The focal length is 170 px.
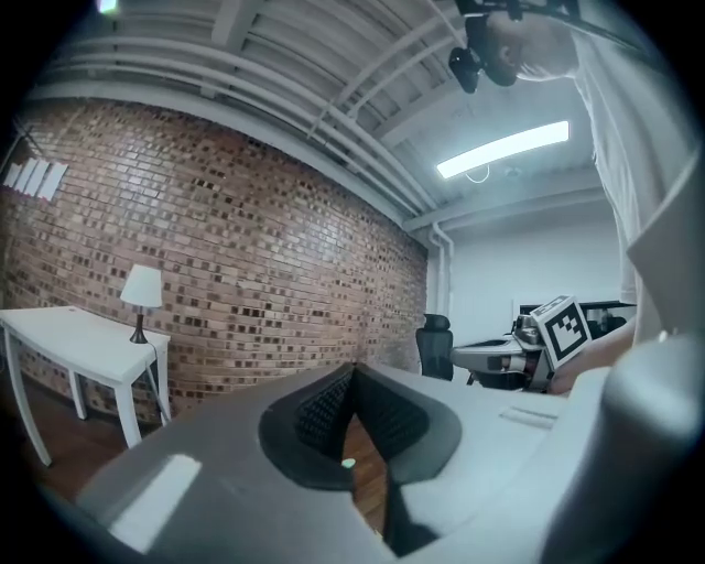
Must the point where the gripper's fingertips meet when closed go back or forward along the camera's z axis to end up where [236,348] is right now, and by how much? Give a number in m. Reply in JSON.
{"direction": "forward", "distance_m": 0.815}

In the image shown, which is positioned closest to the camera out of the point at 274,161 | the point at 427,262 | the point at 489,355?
the point at 489,355

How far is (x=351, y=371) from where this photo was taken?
0.102 metres

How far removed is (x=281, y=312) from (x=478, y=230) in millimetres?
2800

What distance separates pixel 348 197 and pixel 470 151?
1234 millimetres

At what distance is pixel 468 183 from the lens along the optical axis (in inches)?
71.50

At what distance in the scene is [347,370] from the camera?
100mm

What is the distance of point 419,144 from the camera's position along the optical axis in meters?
1.486

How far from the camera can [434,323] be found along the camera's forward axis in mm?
1562

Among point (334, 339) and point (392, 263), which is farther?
point (392, 263)

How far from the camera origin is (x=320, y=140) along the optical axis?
120.9 cm

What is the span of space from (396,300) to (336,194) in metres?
1.430

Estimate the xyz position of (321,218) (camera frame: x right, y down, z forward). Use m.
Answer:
(-0.272, -0.568, 1.434)

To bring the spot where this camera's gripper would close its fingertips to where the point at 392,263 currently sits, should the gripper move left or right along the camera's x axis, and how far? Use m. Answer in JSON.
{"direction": "right", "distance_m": 0.523}

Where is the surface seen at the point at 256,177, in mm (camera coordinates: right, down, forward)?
(-739, -806, 1063)

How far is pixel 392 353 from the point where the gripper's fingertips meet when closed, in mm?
2106

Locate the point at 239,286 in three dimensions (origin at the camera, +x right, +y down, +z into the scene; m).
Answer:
(-0.741, 0.038, 0.981)

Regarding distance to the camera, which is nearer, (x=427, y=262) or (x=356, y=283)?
(x=356, y=283)

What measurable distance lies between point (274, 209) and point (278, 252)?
346mm

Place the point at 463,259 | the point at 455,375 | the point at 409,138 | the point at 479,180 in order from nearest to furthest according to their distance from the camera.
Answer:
the point at 409,138
the point at 479,180
the point at 455,375
the point at 463,259

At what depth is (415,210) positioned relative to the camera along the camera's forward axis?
6.961ft

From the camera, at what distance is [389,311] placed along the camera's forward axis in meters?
1.965

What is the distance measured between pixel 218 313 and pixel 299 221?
0.908 meters

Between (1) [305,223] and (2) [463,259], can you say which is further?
(2) [463,259]

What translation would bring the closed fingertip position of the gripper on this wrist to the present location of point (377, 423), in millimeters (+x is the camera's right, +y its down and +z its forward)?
(7, 28, -34)

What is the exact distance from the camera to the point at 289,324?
3.894 feet

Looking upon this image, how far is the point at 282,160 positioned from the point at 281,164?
55mm
